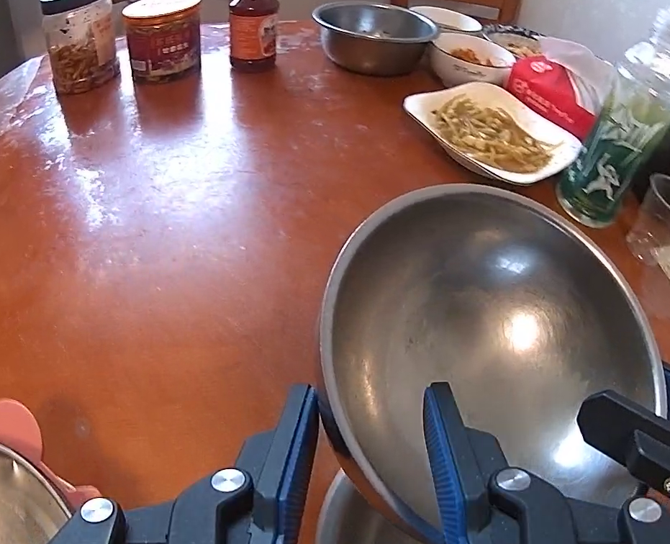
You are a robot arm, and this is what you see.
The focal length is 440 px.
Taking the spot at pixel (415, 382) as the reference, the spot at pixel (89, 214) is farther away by 20 cm.
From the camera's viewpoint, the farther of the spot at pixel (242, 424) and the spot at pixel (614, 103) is the spot at pixel (614, 103).
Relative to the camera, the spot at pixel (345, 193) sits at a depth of 38 cm.
